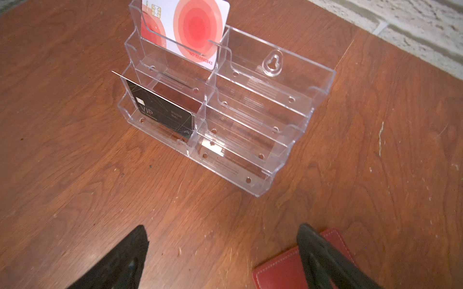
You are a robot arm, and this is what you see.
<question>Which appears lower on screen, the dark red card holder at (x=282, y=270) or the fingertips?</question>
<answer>The dark red card holder at (x=282, y=270).</answer>
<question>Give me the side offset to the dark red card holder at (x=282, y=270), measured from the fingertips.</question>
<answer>0.064 m right.</answer>
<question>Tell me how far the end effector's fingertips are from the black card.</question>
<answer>~0.149 m.</answer>
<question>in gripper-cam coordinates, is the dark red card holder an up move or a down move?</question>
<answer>Down.</answer>
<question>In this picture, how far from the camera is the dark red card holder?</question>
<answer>~0.165 m.</answer>
